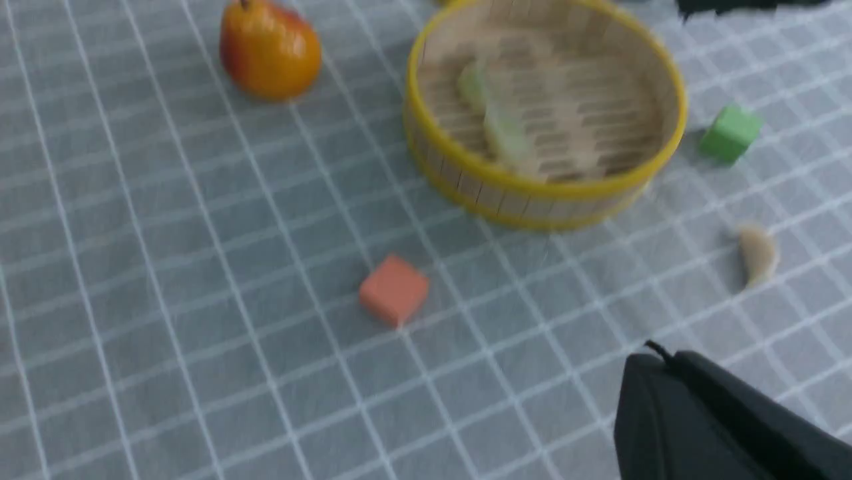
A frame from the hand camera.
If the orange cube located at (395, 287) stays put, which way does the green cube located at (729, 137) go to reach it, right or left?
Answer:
left
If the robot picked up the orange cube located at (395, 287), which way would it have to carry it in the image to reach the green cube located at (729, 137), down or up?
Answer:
up
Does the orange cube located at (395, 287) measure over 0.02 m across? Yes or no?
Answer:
yes
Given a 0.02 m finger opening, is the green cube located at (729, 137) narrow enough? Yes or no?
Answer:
no
